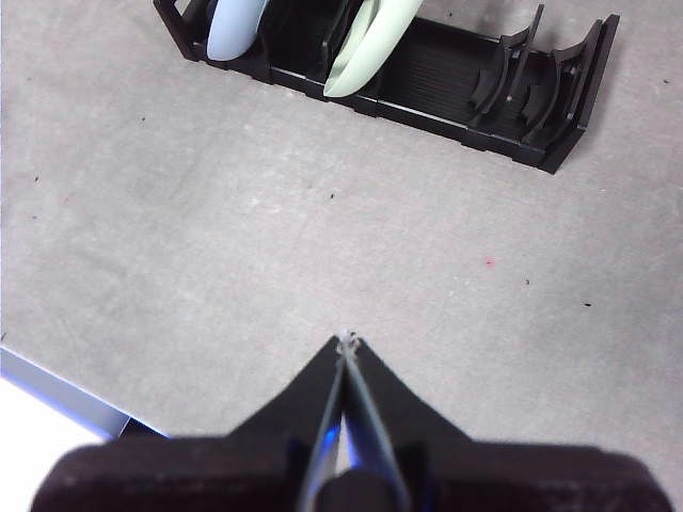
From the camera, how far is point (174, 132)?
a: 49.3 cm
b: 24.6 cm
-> a
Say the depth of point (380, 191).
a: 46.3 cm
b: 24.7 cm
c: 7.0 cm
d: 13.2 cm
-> a
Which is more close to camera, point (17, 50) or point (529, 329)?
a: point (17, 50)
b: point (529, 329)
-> b
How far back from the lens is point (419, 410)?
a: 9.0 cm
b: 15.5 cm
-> a
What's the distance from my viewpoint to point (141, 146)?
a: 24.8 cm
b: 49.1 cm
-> b
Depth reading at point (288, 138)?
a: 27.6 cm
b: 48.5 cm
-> b
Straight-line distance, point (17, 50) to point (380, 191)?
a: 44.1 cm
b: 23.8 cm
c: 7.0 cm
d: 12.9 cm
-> a
